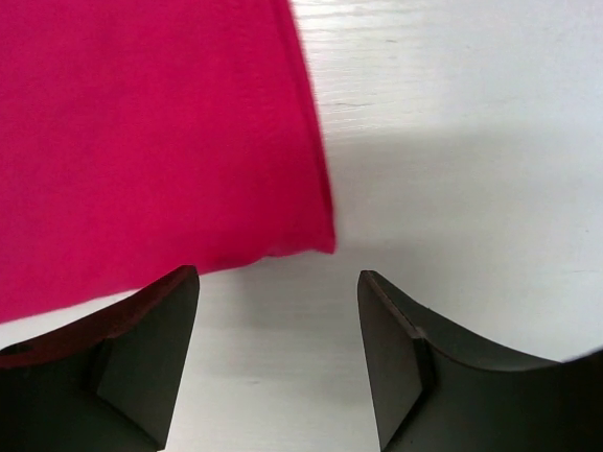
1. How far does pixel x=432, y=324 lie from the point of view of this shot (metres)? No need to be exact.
0.10 metres
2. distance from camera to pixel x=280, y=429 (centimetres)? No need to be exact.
21 centimetres
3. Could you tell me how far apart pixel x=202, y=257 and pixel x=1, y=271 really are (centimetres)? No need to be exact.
10 centimetres
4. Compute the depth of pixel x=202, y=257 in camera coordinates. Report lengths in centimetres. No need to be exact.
18 centimetres
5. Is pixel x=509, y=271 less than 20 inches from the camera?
Yes
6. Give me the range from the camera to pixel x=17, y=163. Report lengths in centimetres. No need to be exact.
17 centimetres
